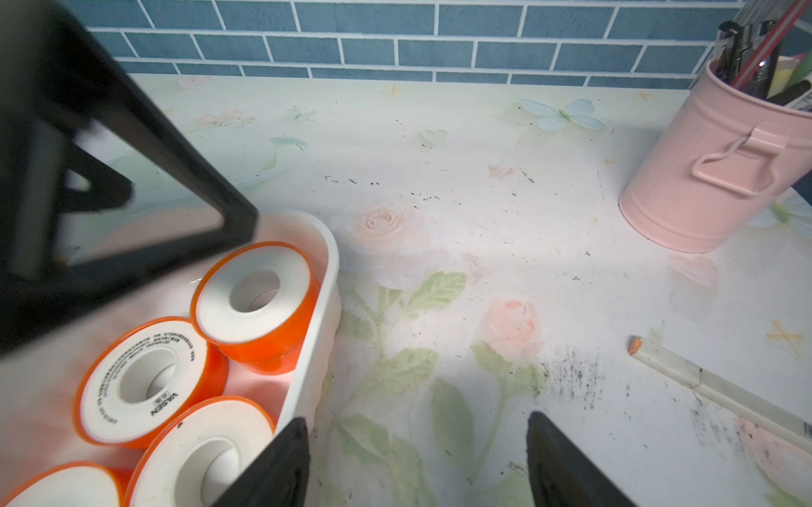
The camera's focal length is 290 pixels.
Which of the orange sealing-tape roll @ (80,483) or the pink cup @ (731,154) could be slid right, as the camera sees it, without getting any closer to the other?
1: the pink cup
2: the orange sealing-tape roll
1: the pink cup
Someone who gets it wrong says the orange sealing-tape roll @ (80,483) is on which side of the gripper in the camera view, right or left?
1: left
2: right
2: right
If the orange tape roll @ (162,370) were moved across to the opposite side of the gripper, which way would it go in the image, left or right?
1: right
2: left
1: right
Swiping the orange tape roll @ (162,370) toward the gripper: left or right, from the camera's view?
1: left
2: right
2: right
